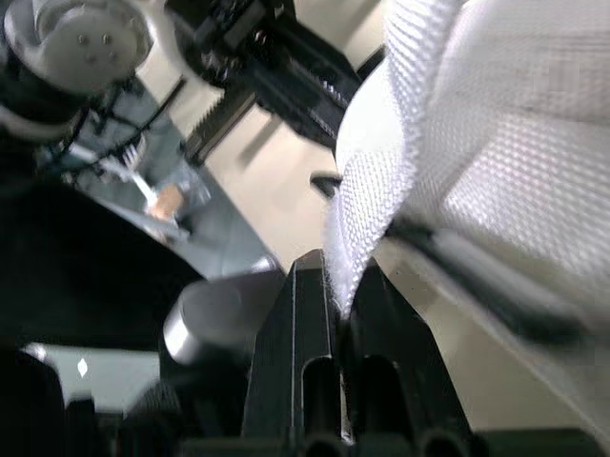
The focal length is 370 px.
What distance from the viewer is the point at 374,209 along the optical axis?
0.218ft

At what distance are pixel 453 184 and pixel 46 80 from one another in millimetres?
214

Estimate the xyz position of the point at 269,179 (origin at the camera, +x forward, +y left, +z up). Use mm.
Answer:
(208, 22, 28)

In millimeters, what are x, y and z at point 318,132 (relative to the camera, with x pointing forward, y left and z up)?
(120, -4, 32)

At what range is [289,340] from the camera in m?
0.063

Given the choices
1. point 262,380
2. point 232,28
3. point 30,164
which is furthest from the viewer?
point 30,164

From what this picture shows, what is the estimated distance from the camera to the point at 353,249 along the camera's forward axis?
0.227ft

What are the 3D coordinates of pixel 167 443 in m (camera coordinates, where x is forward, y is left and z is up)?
(0.244, 0.094, -0.143)

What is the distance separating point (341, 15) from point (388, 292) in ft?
0.680

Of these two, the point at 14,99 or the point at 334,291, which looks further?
the point at 14,99

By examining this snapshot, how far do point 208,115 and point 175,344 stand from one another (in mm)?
259

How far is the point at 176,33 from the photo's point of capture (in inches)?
5.43

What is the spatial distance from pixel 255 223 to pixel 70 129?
0.466ft

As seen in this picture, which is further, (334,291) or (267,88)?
(267,88)

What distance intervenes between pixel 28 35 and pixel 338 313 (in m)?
0.204

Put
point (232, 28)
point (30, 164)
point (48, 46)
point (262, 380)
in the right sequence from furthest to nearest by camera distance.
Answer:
point (30, 164)
point (48, 46)
point (232, 28)
point (262, 380)

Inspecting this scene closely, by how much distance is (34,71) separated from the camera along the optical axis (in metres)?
0.185

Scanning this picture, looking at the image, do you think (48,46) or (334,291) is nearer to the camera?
(334,291)

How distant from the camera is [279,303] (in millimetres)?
70

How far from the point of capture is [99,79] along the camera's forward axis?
199 mm

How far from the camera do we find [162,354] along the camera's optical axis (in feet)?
1.201

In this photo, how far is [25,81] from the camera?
0.191 meters

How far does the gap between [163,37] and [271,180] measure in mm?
87
